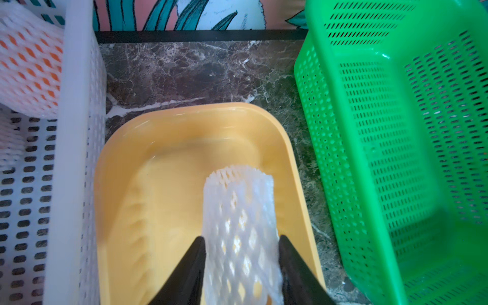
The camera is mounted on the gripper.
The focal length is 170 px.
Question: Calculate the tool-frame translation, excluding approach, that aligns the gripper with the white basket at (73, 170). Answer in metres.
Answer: 0.089 m to the left, 0.036 m up.

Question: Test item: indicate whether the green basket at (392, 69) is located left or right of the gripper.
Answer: Right.

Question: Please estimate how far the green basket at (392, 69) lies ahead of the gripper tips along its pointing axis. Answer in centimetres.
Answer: Around 26.0 cm.

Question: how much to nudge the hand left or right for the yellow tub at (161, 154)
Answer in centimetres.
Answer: 8.7 cm to the left.

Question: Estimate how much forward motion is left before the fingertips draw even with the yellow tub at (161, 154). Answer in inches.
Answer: Around 4.1 in.

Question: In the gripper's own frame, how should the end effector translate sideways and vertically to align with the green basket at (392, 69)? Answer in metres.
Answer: 0.266 m to the right, 0.068 m up.

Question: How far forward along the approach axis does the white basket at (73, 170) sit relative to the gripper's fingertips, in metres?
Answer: Around 0.014 m.

